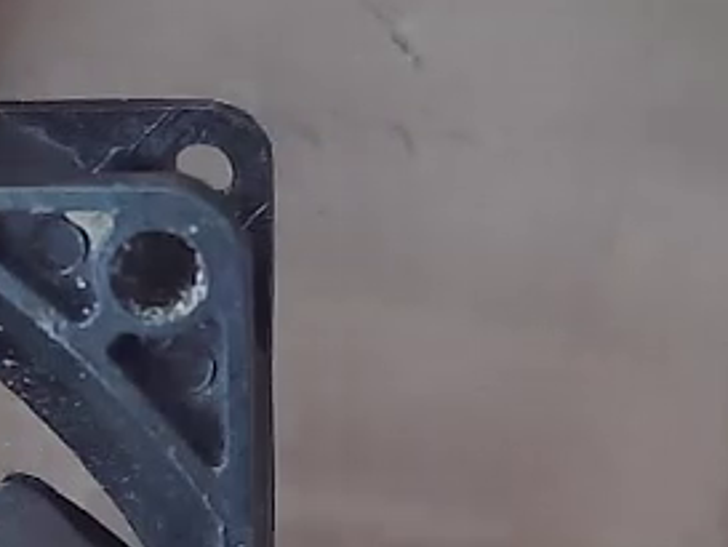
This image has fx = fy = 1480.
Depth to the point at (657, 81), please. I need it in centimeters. 17.8 cm or so.
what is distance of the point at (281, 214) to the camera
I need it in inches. It's roughly 7.4 in from the lens.
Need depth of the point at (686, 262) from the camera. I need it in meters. About 0.182 m from the camera.
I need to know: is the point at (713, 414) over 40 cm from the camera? No.
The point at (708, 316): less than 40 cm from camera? Yes.
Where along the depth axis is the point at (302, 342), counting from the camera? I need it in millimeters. It's 190 mm away.
